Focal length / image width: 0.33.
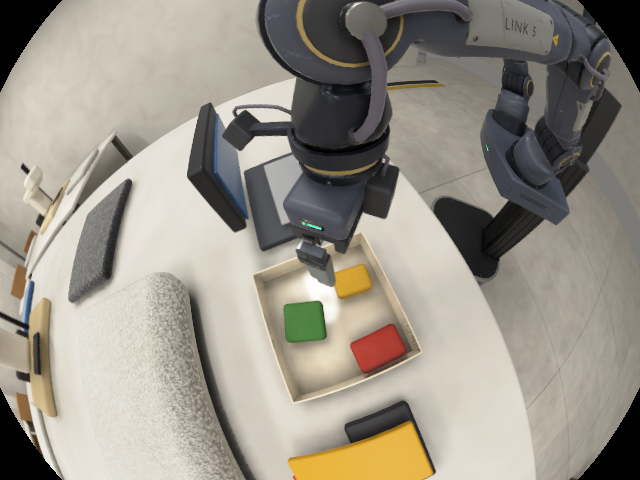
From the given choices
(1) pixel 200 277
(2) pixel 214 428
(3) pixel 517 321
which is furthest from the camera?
(3) pixel 517 321

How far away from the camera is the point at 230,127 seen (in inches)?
5.60

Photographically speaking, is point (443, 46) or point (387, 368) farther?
point (387, 368)

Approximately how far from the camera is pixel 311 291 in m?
0.407

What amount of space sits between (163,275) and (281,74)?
3.350m

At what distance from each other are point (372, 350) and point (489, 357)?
0.266 metres

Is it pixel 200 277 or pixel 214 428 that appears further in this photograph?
pixel 200 277

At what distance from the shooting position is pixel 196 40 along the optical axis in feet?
5.061

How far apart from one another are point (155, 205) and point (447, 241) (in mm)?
935

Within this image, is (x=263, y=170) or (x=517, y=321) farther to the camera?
(x=517, y=321)

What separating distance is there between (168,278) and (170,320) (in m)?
0.094

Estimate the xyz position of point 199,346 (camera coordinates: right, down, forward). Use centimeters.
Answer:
(-26.7, 23.6, 37.8)

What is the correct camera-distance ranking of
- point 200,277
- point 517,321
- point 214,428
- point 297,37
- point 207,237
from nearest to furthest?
point 297,37 → point 214,428 → point 200,277 → point 207,237 → point 517,321

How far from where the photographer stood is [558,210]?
1.089 ft

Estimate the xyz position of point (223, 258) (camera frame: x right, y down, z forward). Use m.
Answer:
(-0.232, 0.045, 0.474)

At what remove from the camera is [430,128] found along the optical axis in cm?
179.9

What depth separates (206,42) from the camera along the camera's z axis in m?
1.634

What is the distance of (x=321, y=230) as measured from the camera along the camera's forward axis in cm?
14.5

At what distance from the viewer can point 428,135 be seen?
1.744 metres

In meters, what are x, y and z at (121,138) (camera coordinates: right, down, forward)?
(-3.184, -1.628, 2.052)

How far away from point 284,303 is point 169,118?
11.623ft

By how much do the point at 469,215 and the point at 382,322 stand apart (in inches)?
40.88

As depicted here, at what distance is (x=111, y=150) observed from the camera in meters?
2.075
